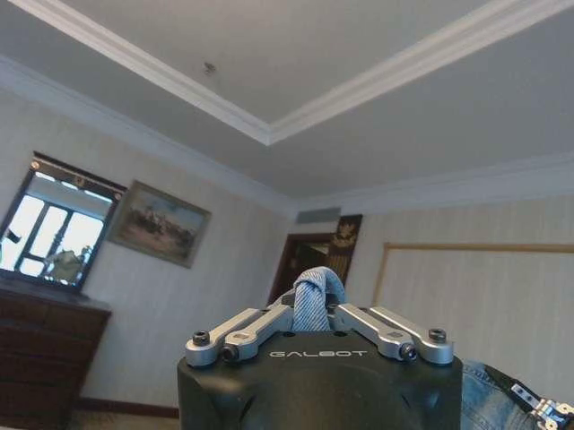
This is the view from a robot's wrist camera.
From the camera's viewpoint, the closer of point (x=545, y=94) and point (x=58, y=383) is point (x=545, y=94).
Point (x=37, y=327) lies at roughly 2.5 m from the camera.
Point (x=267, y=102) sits 2.6 m from the camera.
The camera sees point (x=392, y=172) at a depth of 2.8 m.
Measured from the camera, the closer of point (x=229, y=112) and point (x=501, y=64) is point (x=501, y=64).
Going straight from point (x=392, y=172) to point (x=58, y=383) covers 3.0 m.
